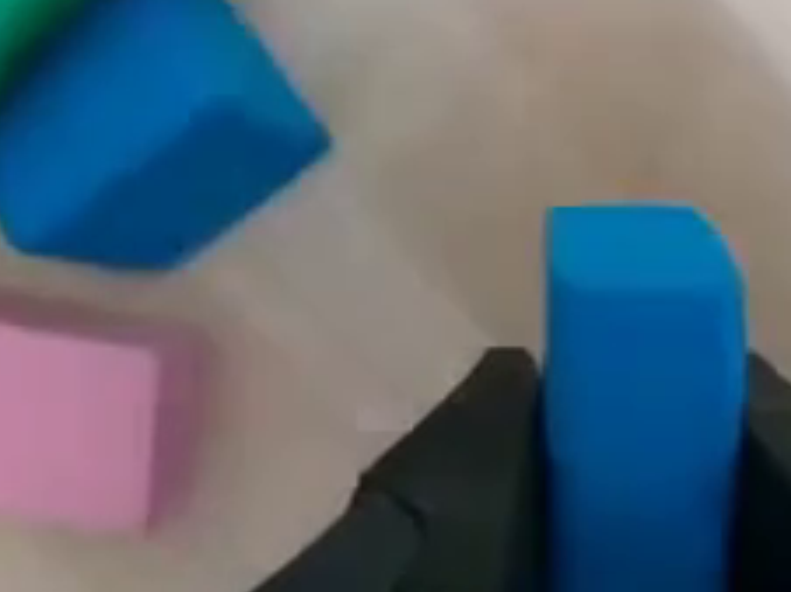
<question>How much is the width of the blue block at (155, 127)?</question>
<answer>3.5cm.</answer>
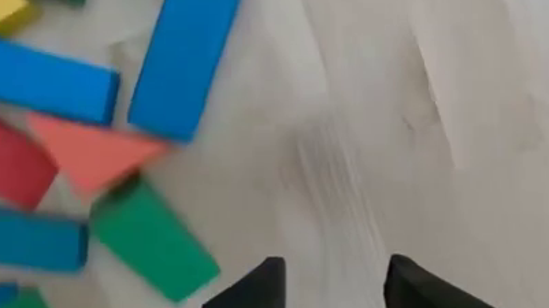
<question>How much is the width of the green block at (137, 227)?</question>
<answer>3.1cm.</answer>
